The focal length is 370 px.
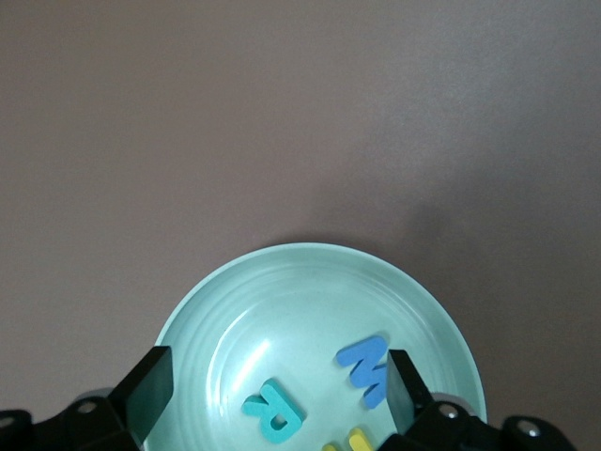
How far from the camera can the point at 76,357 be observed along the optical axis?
0.254 m

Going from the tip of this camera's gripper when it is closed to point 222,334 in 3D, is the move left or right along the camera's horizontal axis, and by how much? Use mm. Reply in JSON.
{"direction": "left", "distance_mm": 43}

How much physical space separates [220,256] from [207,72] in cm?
13.2

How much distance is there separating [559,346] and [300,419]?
167mm

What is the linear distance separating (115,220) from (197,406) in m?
0.140

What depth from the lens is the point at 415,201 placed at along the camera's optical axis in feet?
0.785

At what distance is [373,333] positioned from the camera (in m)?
0.231

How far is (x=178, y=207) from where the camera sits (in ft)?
0.836

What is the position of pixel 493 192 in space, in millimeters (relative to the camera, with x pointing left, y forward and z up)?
(-123, 235, 24)

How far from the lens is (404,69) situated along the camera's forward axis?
24.7cm

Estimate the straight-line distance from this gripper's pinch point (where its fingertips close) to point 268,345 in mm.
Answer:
76

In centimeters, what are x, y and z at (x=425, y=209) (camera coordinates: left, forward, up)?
(-8.0, 23.8, 1.3)

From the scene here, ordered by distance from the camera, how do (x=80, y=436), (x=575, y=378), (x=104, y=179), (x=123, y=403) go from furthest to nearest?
1. (x=104, y=179)
2. (x=575, y=378)
3. (x=123, y=403)
4. (x=80, y=436)

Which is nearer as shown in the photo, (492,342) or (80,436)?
(80,436)

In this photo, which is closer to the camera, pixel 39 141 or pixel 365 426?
pixel 365 426

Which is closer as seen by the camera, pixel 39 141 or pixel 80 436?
pixel 80 436

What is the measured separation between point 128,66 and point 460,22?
23.8cm

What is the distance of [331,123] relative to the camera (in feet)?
0.816

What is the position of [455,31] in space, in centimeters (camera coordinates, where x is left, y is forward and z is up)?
(-10.4, 24.5, 13.5)

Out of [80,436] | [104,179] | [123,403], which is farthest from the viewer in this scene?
[104,179]

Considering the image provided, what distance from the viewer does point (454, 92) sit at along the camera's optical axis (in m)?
0.242

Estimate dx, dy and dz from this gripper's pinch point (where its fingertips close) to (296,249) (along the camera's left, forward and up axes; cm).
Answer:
(-0.6, 5.3, 5.0)

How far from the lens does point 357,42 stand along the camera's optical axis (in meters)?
0.251

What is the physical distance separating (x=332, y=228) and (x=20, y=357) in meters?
0.240

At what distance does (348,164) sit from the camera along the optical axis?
9.66 inches

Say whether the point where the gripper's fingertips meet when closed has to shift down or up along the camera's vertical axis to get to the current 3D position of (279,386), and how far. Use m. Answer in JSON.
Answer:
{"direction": "down", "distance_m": 0.039}

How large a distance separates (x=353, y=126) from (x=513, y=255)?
0.133 m
